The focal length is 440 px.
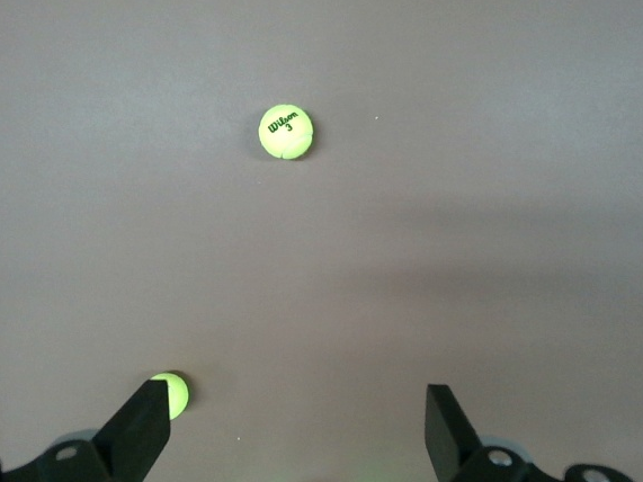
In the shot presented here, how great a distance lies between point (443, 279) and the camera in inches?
24.99

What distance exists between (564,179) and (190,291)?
0.557 meters

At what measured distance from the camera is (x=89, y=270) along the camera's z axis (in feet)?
2.083

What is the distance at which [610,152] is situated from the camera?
598mm

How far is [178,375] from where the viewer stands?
66.6 cm

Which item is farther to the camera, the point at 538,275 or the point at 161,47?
the point at 538,275

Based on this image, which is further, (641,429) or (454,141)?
(641,429)

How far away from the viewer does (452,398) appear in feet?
0.459

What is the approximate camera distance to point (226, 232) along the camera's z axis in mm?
623

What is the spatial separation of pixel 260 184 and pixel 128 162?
184mm

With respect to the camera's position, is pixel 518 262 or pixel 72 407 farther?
pixel 72 407

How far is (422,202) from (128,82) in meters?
0.431

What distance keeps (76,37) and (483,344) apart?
713mm

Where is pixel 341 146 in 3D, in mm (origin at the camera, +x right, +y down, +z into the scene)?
(28, -129, 600)

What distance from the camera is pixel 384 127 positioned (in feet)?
1.949

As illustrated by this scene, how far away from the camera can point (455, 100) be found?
58.6 cm

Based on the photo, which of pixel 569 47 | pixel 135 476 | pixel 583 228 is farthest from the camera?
pixel 583 228

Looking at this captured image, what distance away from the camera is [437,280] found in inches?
25.00

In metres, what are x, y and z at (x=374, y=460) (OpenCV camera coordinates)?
(0.085, 0.351, 0.693)

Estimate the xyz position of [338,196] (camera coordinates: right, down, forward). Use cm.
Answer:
(2.4, -6.2, 61.3)

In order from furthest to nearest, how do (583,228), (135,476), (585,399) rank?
(585,399), (583,228), (135,476)

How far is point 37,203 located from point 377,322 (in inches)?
20.32

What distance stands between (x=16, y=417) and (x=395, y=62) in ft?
2.556
